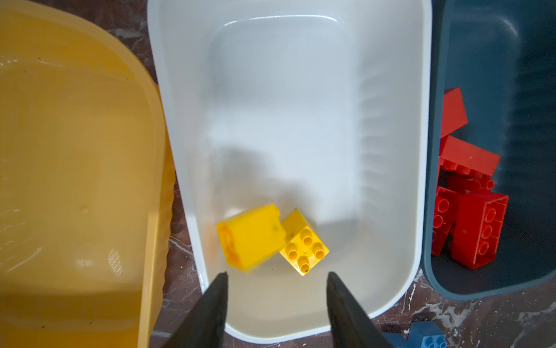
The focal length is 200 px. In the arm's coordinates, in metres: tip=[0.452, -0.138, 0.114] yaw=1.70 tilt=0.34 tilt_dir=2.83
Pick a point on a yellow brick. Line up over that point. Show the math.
Yellow brick: at (305, 249)
Going straight down, the gripper lands at: (264, 237)
Gap right in the image ≈ 0.036 m
Gap up in the image ≈ -0.020 m
Image right, in the arm's axes = (cos(yaw), sin(yaw)) = (cos(1.70), sin(1.70)) = (-0.129, 0.992)
Image up, in the arm's axes = (-sin(yaw), cos(yaw)) = (-0.992, -0.129)
Move = gap right · image right + gap up · image up = 0.036 · (-0.129, 0.992) + (-0.020) · (-0.992, -0.129) = (0.015, 0.038) m
New position = tip + move = (0.452, -0.138) + (0.015, 0.038) = (0.467, -0.100) m
Distance to move = √(0.015² + 0.038²) = 0.041 m
Lined up already (within 0.02 m)? 0.041 ≥ 0.02, so no
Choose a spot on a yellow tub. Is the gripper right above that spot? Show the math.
Yellow tub: at (87, 178)
Going straight down, the gripper lands at: (264, 237)
Gap right in the image ≈ -0.142 m
Gap up in the image ≈ 0.037 m
Image right, in the arm's axes = (cos(yaw), sin(yaw)) = (cos(1.70), sin(1.70)) = (-0.129, 0.992)
Image up, in the arm's axes = (-sin(yaw), cos(yaw)) = (-0.992, -0.129)
Move = gap right · image right + gap up · image up = -0.142 · (-0.129, 0.992) + 0.037 · (-0.992, -0.129) = (-0.018, -0.146) m
New position = tip + move = (0.452, -0.138) + (-0.018, -0.146) = (0.434, -0.284) m
Distance to move = √((-0.018)² + (-0.146)²) = 0.147 m
Lined up (within 0.02 m)? 0.147 ≥ 0.02, so no
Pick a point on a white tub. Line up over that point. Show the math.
White tub: at (294, 85)
Going straight down, the gripper lands at: (264, 237)
Gap right in the image ≈ 0.033 m
Gap up in the image ≈ 0.111 m
Image right, in the arm's axes = (cos(yaw), sin(yaw)) = (cos(1.70), sin(1.70)) = (-0.129, 0.992)
Image up, in the arm's axes = (-sin(yaw), cos(yaw)) = (-0.992, -0.129)
Move = gap right · image right + gap up · image up = 0.033 · (-0.129, 0.992) + 0.111 · (-0.992, -0.129) = (-0.114, 0.018) m
New position = tip + move = (0.452, -0.138) + (-0.114, 0.018) = (0.338, -0.120) m
Distance to move = √((-0.114)² + 0.018²) = 0.115 m
Lined up already (within 0.02 m)? 0.115 ≥ 0.02, so no
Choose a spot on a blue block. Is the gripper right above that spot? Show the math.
Blue block: at (427, 336)
Going straight down, the gripper lands at: (264, 237)
Gap right in the image ≈ 0.198 m
Gap up in the image ≈ -0.153 m
Image right, in the arm's axes = (cos(yaw), sin(yaw)) = (cos(1.70), sin(1.70)) = (-0.129, 0.992)
Image up, in the arm's axes = (-sin(yaw), cos(yaw)) = (-0.992, -0.129)
Move = gap right · image right + gap up · image up = 0.198 · (-0.129, 0.992) + (-0.153) · (-0.992, -0.129) = (0.126, 0.216) m
New position = tip + move = (0.452, -0.138) + (0.126, 0.216) = (0.578, 0.078) m
Distance to move = √(0.126² + 0.216²) = 0.250 m
Lined up (within 0.02 m)? 0.250 ≥ 0.02, so no
